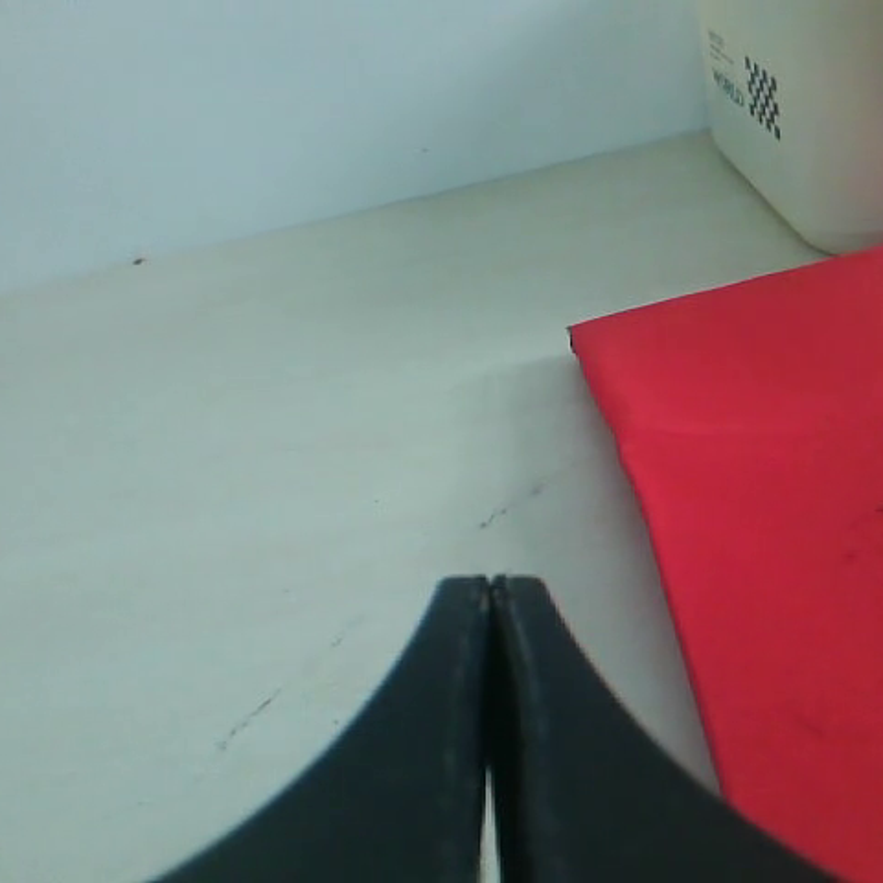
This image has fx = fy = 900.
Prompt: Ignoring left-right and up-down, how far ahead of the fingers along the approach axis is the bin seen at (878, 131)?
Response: 34.1 centimetres.

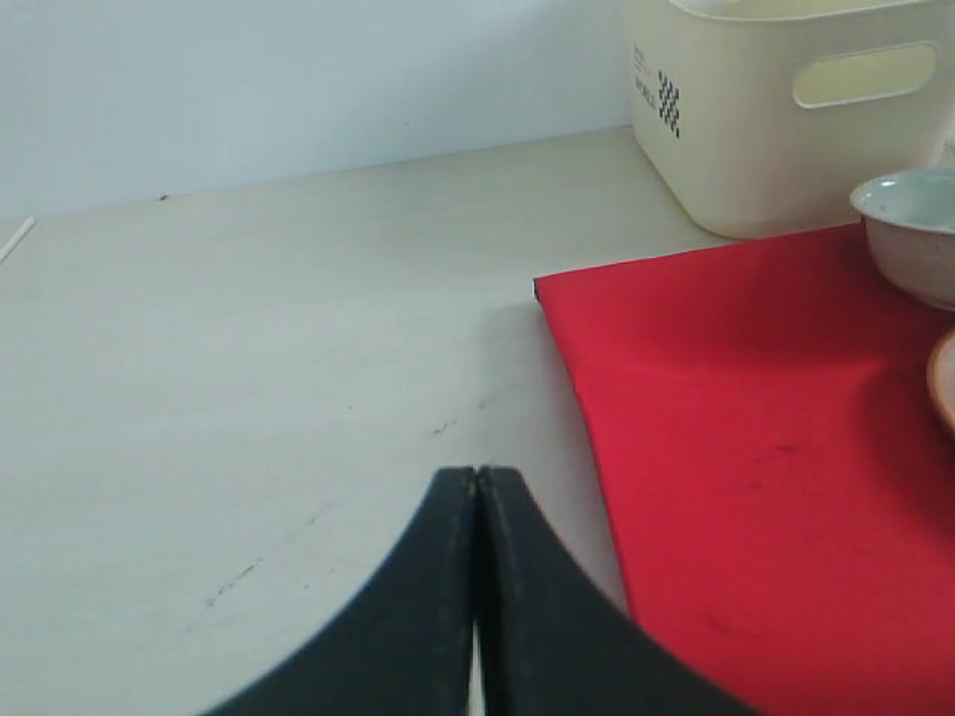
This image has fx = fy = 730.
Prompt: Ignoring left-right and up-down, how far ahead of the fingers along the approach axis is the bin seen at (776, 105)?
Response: 33.1 centimetres.

